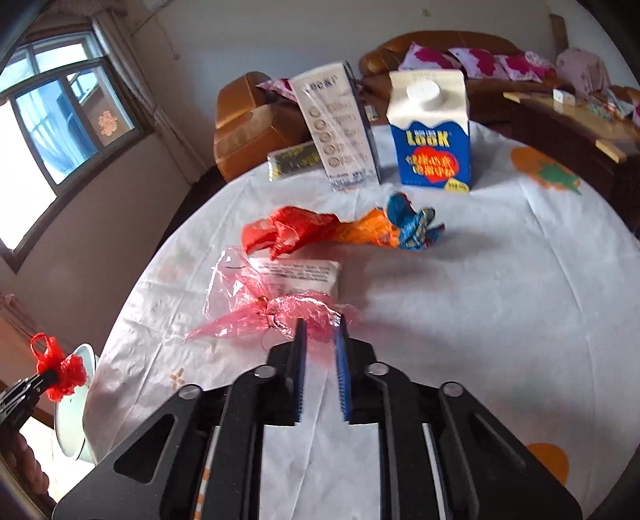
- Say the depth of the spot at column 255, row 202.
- Around 303mm.
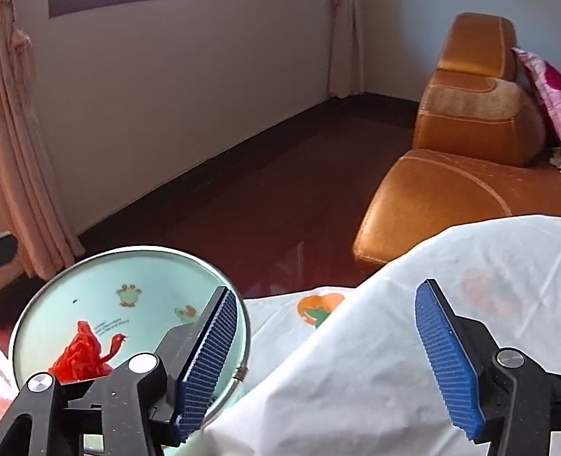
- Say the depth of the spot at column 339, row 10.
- Around 2159mm.
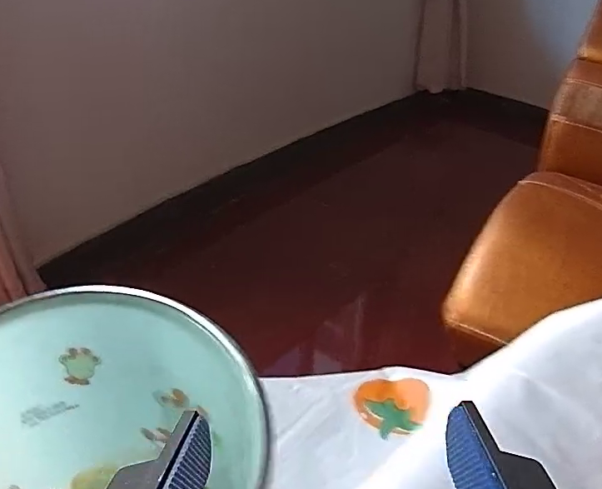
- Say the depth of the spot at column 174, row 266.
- Around 1440mm.
